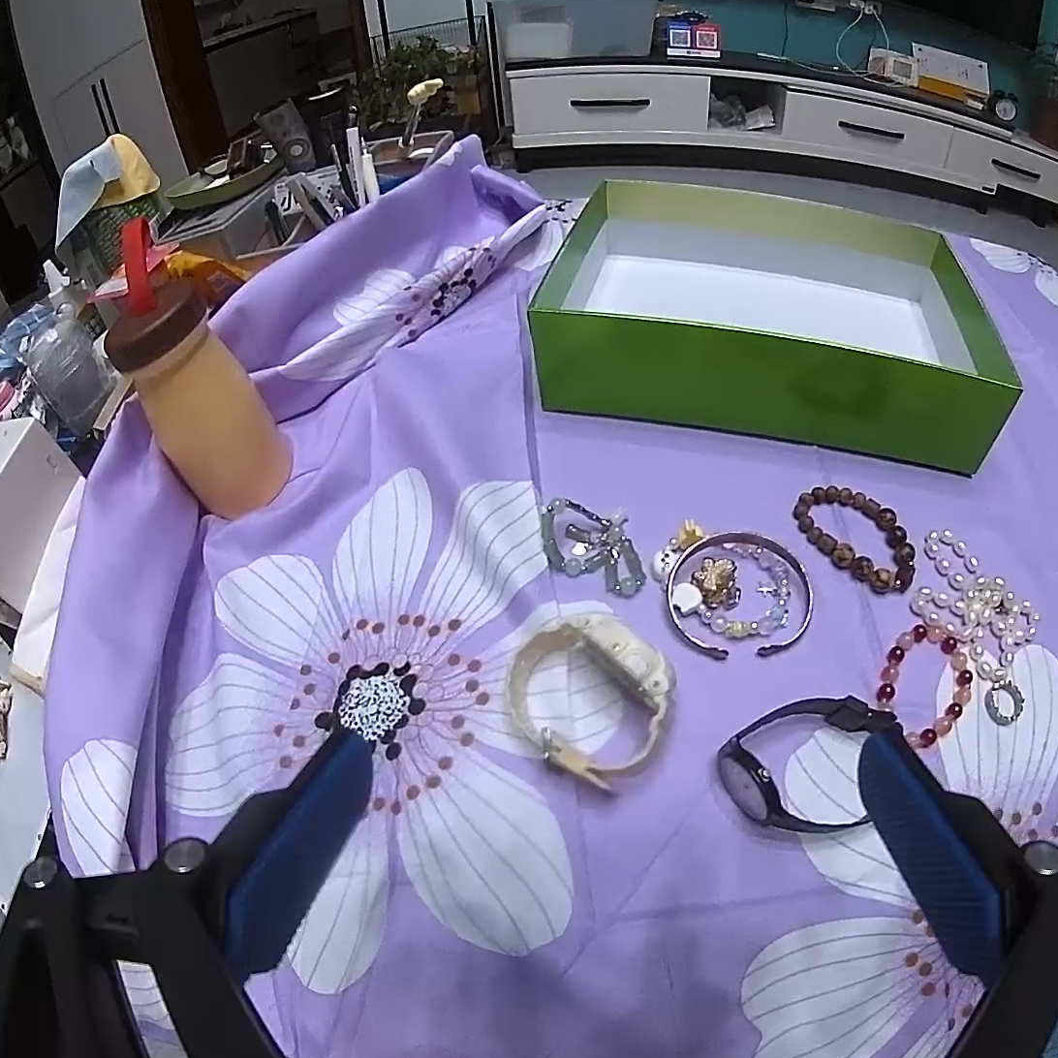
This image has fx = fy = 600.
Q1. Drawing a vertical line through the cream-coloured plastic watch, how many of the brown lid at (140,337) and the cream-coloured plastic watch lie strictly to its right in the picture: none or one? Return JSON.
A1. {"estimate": "none"}

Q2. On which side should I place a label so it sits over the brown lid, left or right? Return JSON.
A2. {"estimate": "left"}

